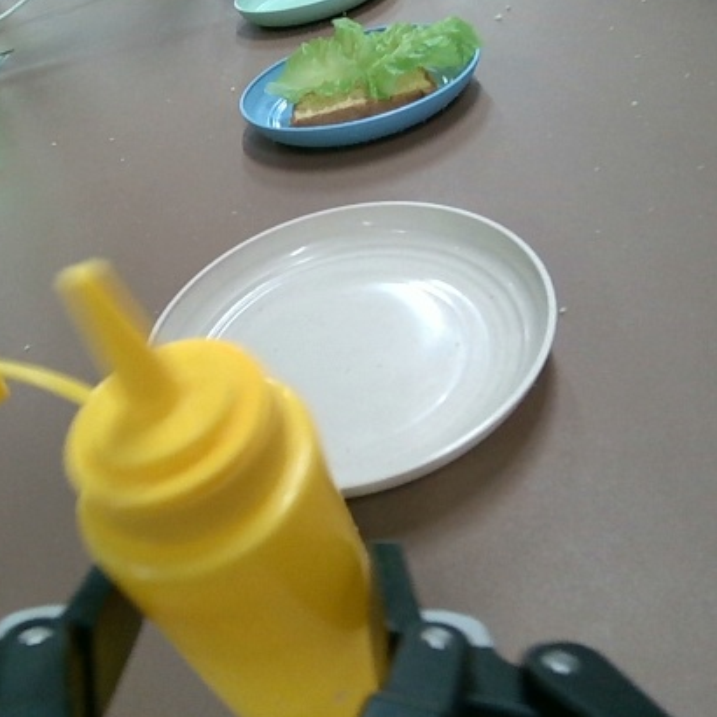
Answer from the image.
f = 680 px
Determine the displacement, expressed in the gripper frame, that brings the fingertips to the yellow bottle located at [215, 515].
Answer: 0.3 cm to the left, 3.8 cm up and 5.6 cm back to get there.
